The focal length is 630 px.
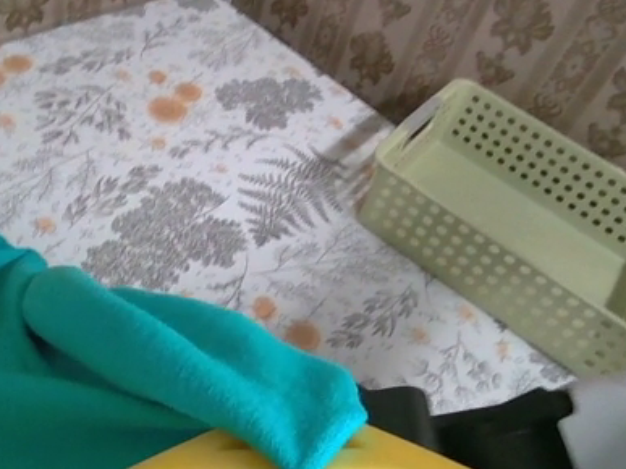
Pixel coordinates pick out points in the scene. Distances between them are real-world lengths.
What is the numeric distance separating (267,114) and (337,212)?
0.149 m

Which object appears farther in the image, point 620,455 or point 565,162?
point 565,162

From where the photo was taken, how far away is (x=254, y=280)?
53.2 cm

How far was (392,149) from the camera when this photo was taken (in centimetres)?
57.9

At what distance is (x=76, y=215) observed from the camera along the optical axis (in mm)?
519

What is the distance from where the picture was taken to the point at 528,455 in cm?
24.3

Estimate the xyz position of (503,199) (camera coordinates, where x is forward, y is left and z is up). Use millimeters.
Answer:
(697, -207, 39)

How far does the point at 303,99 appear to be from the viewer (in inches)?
28.33

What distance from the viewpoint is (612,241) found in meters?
0.684

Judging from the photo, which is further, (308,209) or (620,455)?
(308,209)

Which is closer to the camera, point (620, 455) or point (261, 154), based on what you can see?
point (620, 455)

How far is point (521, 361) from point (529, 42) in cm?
32.5

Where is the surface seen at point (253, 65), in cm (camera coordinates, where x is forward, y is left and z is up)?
(73.5, 7.1, 20.0)

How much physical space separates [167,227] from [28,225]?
0.370 ft

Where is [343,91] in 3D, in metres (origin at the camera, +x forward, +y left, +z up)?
(0.752, -0.036, 0.172)

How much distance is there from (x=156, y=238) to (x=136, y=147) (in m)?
0.112

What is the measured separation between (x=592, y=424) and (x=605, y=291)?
45.9 centimetres

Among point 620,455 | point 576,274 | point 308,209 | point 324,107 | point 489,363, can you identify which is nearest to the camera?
point 620,455

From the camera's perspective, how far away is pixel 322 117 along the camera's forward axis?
70.9 cm

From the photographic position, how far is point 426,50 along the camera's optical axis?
730 mm

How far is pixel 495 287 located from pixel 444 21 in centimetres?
31.7

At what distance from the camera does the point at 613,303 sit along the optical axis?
63.6 centimetres

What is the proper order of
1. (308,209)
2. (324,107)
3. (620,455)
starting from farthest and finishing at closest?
(324,107)
(308,209)
(620,455)
